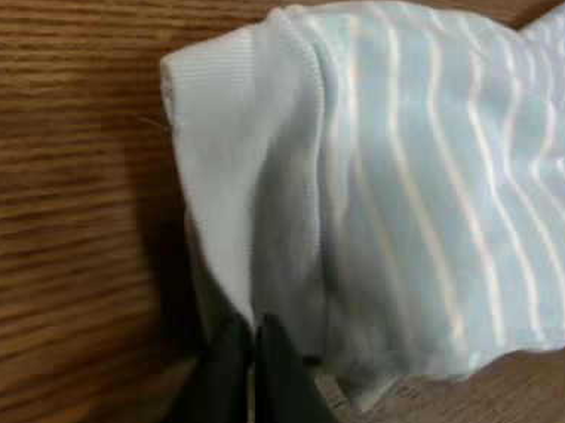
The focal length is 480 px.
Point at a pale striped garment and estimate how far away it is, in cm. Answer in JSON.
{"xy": [444, 164], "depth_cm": 10.3}
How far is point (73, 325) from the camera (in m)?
0.088
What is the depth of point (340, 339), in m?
0.099
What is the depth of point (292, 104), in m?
0.096
